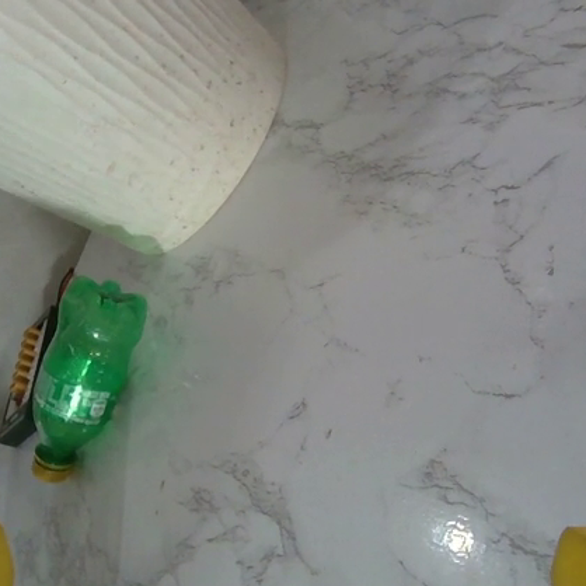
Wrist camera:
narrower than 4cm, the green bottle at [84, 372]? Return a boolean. false
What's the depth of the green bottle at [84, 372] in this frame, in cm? 39.1cm
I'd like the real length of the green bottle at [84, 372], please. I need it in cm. 16.1cm
